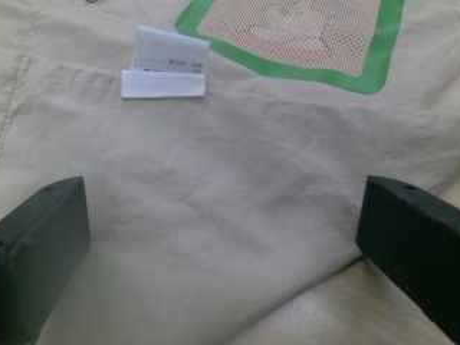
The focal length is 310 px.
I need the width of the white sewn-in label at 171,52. About 0.013 metres
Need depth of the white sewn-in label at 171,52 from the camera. About 0.114 metres
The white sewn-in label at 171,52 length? About 0.026 metres
